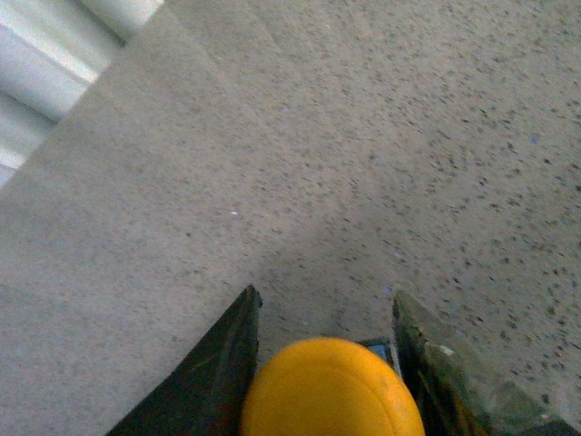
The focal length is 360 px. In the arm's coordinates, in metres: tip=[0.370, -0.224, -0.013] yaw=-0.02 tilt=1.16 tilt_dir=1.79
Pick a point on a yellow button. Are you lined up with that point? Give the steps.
Yellow button: pixel (331, 389)
Where the gripper would land if it went straight down: (377, 344)
Offset right in the picture: about 0.010 m (measured parallel to the ground, though from here the point appears left of the landing spot)
Offset up in the picture: about -0.027 m
Picture right, in the arm's axes = (cos(yaw), sin(yaw)) = (cos(-0.02), sin(-0.02)) = (1.000, -0.020)
Picture up, in the arm's axes = (-sin(yaw), cos(yaw)) = (0.020, 1.000)
Move = offset right * picture right + offset up * picture up = 0.010 * (1.000, -0.020) + (-0.027) * (0.020, 1.000) = (0.009, -0.027) m
New position = tip + move = (0.370, -0.224) + (0.009, -0.027) = (0.379, -0.251) m
Distance to move = sqrt(0.009^2 + (-0.027)^2) = 0.028 m
Lined up (within 0.02 m)? 0.028 >= 0.02, so no
